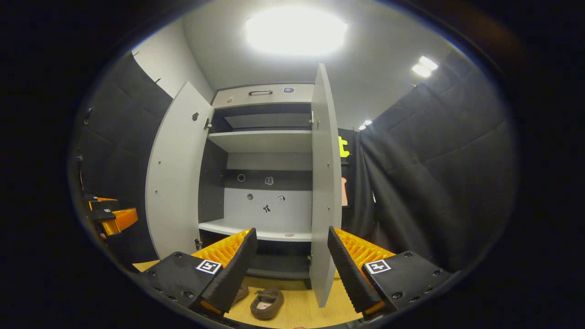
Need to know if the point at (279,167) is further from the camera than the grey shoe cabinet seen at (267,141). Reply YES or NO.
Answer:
YES
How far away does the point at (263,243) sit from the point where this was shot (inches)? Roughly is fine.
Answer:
27 inches
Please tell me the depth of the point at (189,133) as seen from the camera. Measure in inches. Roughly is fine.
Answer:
17 inches
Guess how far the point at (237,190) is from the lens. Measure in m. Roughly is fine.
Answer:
0.76 metres
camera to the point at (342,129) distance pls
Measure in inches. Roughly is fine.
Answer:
60 inches
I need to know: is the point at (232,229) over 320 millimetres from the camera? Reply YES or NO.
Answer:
YES
